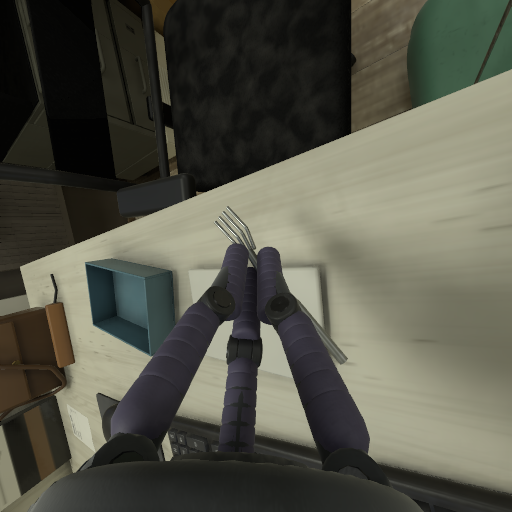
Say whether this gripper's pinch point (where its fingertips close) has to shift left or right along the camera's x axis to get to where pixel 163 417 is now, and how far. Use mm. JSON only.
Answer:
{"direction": "left", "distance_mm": 19}

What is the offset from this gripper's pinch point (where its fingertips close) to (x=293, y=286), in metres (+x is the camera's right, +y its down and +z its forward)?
(0.037, 0.019, 0.075)

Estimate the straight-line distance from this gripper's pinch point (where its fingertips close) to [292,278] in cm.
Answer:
8.4

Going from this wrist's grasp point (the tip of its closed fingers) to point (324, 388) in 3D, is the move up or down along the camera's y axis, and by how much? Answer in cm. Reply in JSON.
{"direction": "down", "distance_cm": 2.7}

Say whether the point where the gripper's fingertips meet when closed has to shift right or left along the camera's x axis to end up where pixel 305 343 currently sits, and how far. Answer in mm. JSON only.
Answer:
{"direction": "right", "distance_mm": 19}

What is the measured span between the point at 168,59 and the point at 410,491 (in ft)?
2.826

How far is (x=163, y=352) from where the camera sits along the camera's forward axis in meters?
0.064

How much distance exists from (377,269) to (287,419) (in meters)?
0.195

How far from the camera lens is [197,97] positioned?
0.533 metres

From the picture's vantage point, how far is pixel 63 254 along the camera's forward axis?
50.1cm

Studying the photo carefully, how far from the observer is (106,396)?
491mm

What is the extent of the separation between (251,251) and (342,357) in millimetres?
81

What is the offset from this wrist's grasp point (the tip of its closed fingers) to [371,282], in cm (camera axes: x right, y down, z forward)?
(9.7, 1.3, 5.3)

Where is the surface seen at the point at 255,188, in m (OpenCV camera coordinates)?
(-0.001, -0.068, 0.225)

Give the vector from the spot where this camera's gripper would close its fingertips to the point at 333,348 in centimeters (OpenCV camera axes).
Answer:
(4.7, 4.4, -0.2)

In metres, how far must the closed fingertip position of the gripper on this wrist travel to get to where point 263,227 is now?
0.105

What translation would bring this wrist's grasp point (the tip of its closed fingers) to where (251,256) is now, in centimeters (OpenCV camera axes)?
(0.0, -0.9, 1.0)

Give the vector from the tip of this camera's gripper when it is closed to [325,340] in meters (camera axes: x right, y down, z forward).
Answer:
(0.043, 0.040, -0.001)

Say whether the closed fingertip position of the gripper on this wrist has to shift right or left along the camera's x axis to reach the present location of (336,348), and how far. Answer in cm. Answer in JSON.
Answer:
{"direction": "right", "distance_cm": 4.9}

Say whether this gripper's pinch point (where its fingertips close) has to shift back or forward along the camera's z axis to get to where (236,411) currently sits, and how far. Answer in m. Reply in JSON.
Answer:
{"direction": "back", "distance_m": 0.043}
